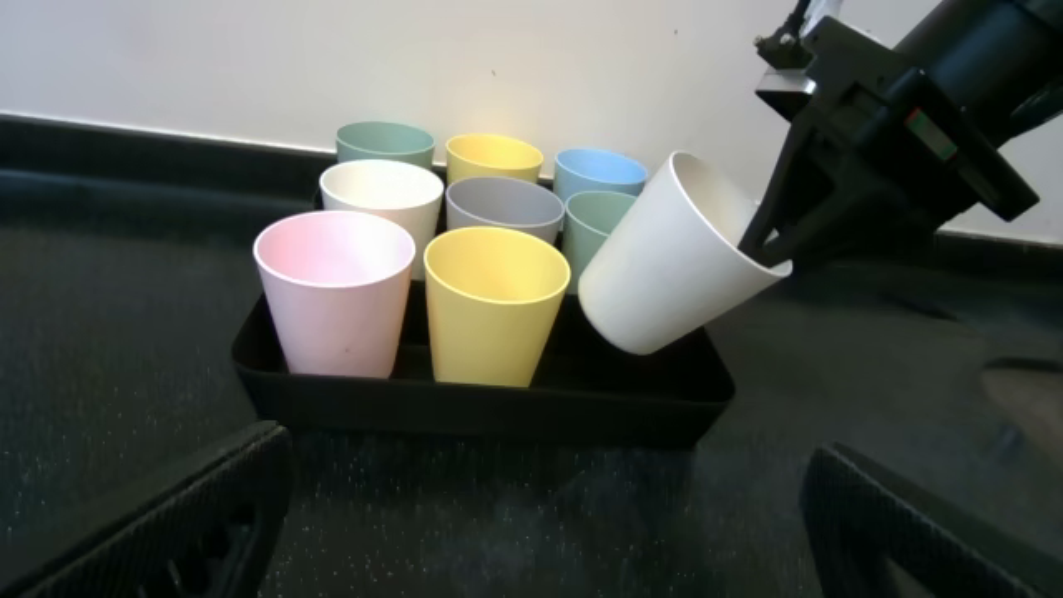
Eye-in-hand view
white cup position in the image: <680, 251>
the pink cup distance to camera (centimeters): 23.5
